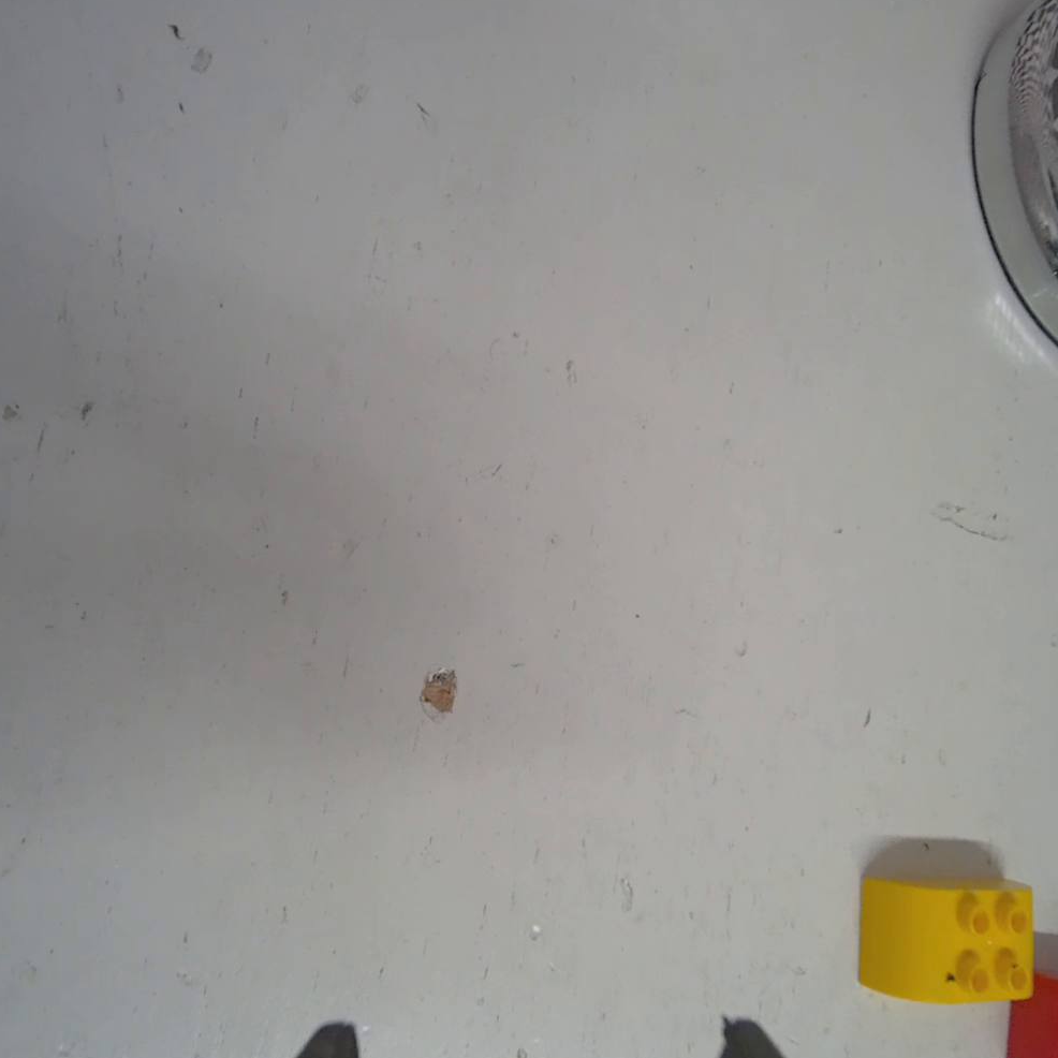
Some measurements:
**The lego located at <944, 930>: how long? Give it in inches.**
Around 2 in, longest side.

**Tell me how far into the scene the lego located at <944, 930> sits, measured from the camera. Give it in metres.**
0.22 m from the camera.

